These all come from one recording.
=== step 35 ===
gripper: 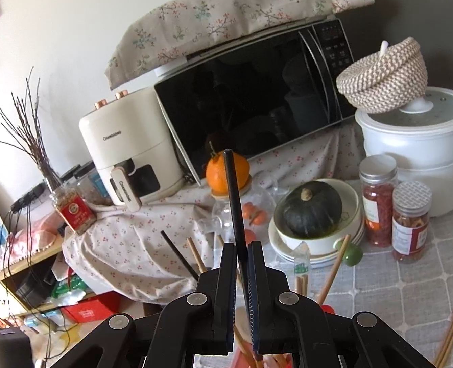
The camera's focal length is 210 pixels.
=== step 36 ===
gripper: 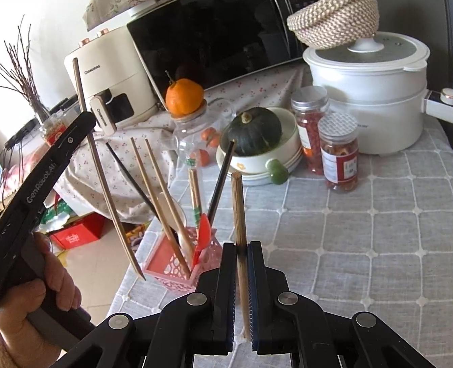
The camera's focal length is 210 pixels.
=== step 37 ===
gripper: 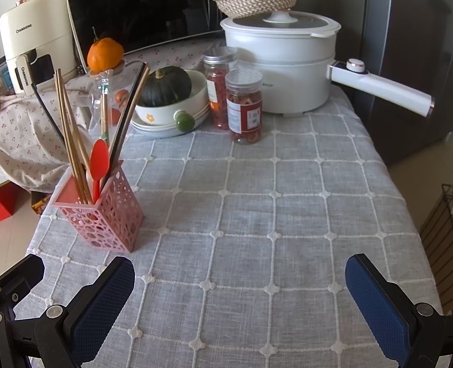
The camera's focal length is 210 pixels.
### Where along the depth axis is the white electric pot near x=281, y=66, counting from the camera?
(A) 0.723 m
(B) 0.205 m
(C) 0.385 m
C

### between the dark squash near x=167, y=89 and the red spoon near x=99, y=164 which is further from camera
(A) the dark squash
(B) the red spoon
A

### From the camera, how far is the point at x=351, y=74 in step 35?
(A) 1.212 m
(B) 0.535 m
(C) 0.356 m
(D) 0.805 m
C

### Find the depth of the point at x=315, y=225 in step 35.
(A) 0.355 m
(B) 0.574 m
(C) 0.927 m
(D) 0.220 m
A

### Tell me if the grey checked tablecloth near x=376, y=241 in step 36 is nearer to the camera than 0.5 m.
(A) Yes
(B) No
A

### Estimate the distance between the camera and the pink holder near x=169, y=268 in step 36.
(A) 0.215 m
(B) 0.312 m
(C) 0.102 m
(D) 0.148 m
B

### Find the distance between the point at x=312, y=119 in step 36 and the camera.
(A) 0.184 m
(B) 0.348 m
B

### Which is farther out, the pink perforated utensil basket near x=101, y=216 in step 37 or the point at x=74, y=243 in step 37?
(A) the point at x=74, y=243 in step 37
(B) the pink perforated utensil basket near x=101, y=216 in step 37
A

